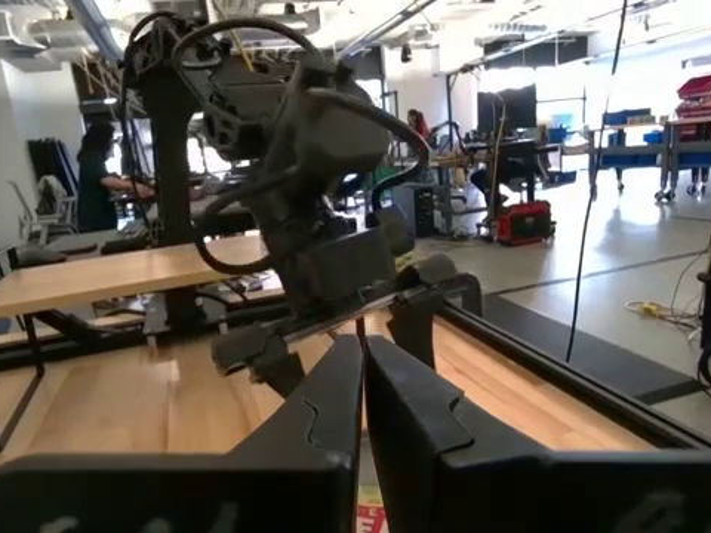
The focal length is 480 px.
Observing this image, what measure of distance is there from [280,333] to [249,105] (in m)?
0.17

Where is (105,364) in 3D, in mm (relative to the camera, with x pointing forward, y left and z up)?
(644, 350, -138)

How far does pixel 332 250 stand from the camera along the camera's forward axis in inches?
11.65

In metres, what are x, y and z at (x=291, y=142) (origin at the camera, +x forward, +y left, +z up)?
(0.291, 0.040, 0.075)

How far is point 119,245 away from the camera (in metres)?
1.11

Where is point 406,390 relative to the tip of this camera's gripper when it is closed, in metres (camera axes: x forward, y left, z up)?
(-0.033, -0.005, 0.000)

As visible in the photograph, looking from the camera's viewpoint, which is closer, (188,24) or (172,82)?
(188,24)

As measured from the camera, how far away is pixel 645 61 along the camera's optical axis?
5203 millimetres

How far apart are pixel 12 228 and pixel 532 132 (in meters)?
5.08

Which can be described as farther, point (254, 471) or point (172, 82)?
point (172, 82)

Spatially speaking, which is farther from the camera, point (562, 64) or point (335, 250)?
point (562, 64)

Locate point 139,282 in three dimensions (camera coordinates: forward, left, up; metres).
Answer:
(0.473, 0.220, -0.016)

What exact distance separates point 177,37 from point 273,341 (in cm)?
33.3

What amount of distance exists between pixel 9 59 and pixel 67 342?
4.92 meters

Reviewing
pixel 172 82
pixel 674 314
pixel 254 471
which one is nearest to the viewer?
pixel 254 471

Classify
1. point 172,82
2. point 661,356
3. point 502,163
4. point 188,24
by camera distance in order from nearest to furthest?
1. point 188,24
2. point 172,82
3. point 661,356
4. point 502,163

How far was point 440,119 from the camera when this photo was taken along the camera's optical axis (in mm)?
5193

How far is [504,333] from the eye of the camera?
60.9cm

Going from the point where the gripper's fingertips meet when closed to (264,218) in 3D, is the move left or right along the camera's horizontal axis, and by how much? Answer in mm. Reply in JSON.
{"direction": "left", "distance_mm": 67}

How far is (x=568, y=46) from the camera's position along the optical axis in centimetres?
509.9

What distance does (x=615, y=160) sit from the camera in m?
5.73

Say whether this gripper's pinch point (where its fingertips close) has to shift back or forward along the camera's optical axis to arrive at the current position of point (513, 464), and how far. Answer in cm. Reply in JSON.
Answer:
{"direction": "back", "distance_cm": 6.7}

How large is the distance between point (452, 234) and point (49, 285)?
15.984ft

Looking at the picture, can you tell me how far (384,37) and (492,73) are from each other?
3.918ft

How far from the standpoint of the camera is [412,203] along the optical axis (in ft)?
17.17

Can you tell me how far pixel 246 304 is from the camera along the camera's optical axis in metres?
0.78

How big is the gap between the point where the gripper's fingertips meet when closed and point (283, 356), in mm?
203
